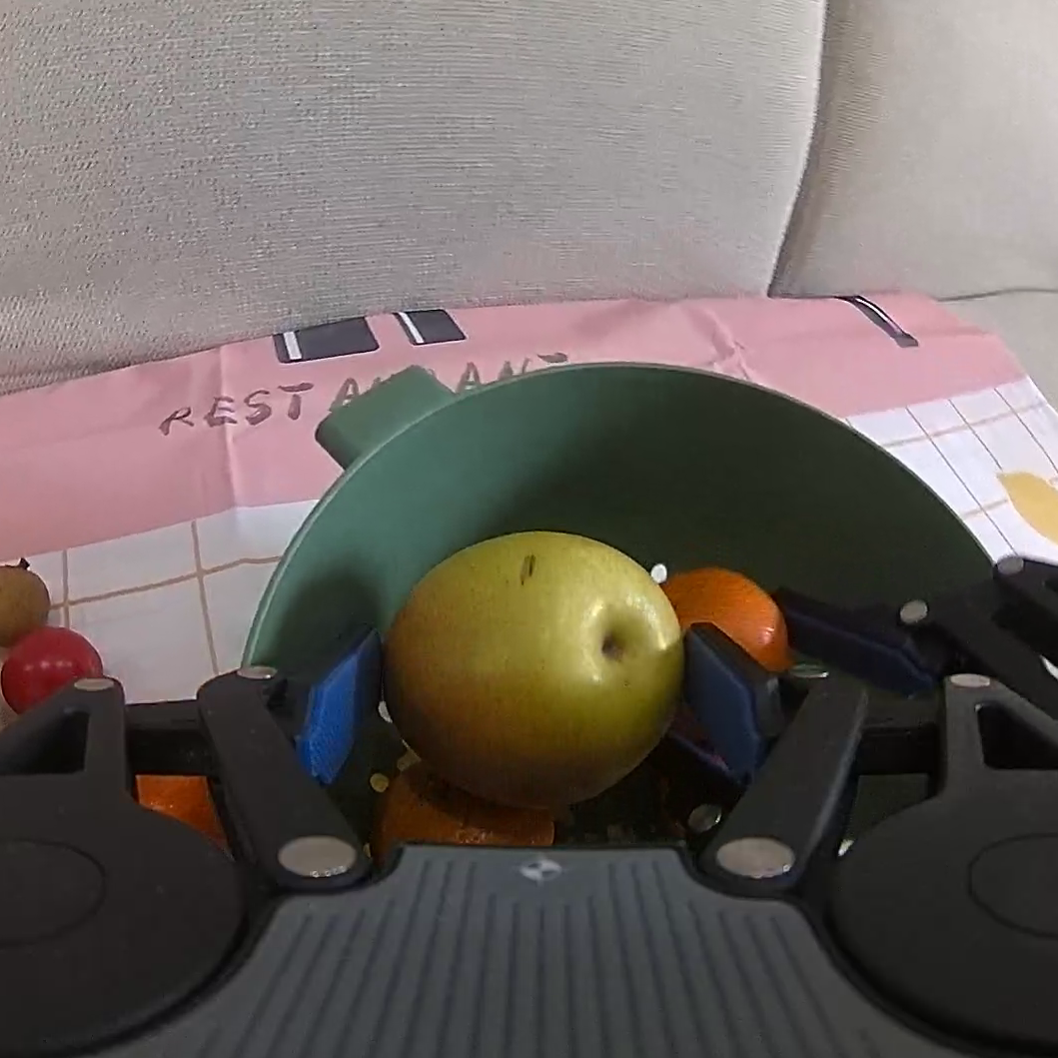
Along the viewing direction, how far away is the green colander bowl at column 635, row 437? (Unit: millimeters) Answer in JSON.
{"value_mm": 206}

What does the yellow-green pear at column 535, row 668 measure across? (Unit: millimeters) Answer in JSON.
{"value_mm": 55}

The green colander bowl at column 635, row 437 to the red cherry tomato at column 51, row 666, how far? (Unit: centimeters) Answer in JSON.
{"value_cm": 17.6}

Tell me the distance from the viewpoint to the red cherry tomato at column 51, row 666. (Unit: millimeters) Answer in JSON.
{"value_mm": 165}

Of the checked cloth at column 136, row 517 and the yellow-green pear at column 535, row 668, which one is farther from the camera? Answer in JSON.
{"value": "checked cloth"}

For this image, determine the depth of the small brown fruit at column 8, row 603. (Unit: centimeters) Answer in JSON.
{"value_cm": 17.6}

